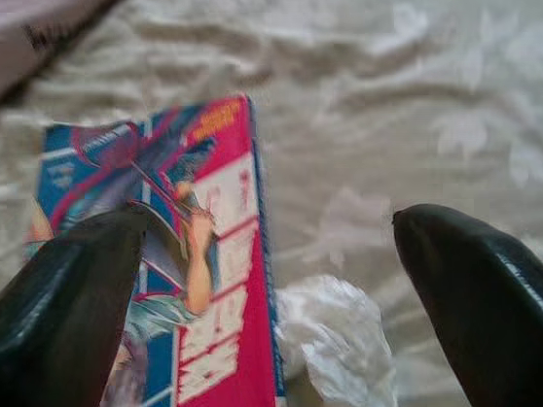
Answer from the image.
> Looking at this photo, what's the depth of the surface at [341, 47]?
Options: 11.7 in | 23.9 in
11.7 in
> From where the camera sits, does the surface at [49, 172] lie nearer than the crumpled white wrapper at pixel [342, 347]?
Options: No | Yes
No
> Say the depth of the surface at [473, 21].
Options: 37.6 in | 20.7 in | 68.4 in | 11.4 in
11.4 in
